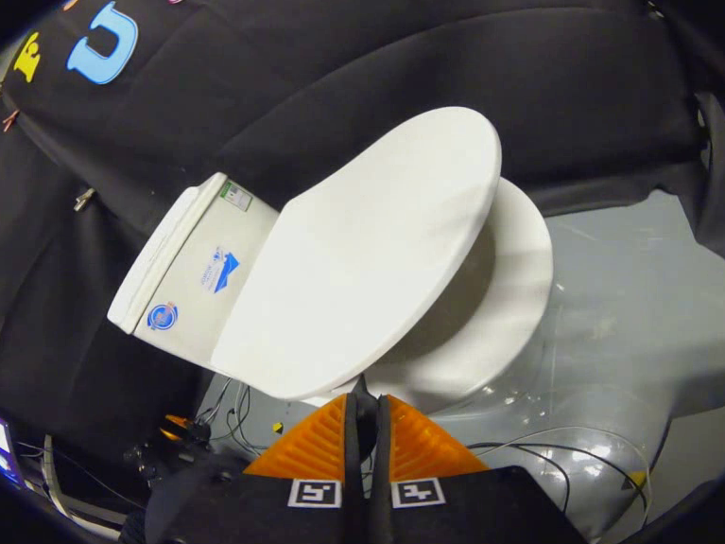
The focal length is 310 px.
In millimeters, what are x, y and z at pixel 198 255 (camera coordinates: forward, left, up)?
(482, 281, 32)

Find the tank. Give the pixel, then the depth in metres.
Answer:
[190,268], 0.465 metres

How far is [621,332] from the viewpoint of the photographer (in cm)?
39.0

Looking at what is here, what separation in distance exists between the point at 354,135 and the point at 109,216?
43.94 inches

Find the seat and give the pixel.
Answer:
(511, 291)

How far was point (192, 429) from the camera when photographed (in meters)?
1.07

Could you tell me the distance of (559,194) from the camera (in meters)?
0.61

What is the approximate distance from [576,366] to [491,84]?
1.954 ft

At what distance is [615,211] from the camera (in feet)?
1.62

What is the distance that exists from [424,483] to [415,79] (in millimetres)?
625

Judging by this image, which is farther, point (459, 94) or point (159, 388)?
point (159, 388)

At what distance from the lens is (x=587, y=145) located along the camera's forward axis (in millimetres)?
472

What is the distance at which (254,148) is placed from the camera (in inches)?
27.25

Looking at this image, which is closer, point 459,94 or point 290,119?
point 459,94

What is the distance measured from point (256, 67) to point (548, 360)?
874 mm

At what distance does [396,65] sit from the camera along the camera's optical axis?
44.4 centimetres

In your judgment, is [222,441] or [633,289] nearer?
[633,289]

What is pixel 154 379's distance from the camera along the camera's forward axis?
3.514 feet

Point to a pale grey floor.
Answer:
(663, 301)

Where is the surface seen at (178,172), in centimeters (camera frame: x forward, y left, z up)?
(82.4, 59.3, 36.7)
